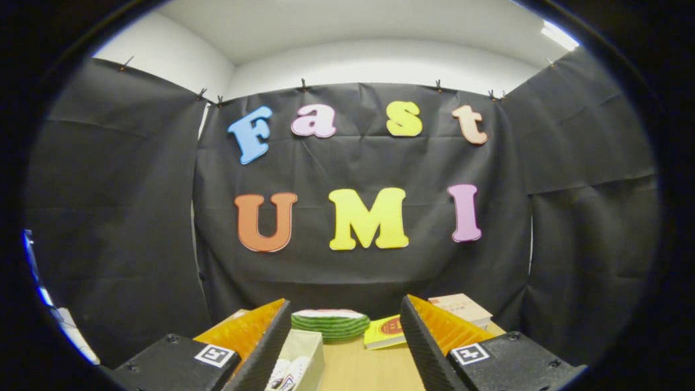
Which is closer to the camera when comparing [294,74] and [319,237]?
[319,237]

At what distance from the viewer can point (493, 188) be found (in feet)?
3.036

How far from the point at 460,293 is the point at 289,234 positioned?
2.839 feet

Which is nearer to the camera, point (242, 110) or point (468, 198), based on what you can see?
point (468, 198)

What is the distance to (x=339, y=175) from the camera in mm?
1011

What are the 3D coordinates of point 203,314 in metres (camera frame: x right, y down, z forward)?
(-0.824, 0.743, 0.813)

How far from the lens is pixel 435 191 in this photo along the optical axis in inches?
37.91

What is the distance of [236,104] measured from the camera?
3.732 feet

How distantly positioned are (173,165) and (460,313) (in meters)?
1.539

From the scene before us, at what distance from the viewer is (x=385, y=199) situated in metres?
0.975

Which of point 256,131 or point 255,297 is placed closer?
point 255,297

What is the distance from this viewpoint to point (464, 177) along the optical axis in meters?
0.956

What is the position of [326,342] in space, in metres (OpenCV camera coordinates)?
(-0.075, 0.604, 0.596)

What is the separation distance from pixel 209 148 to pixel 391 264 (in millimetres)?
1236

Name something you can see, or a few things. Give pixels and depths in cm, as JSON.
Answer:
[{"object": "storage box", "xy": [303, 372], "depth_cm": 27.6}]

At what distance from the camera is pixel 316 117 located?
108.8cm

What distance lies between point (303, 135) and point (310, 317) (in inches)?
37.80

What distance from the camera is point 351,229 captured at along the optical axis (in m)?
0.958
